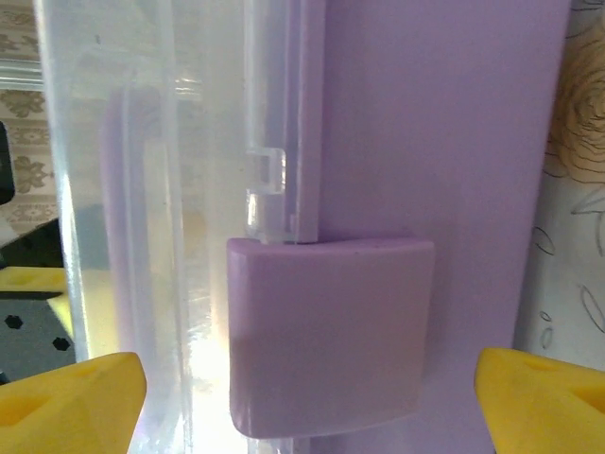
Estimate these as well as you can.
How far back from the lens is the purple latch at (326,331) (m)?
roughly 0.079 metres
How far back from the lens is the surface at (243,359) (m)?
roughly 0.077 metres
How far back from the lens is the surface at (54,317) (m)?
roughly 0.136 metres
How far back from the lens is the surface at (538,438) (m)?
roughly 0.071 metres
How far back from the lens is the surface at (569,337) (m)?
roughly 0.112 metres
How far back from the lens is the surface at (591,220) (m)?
roughly 0.104 metres
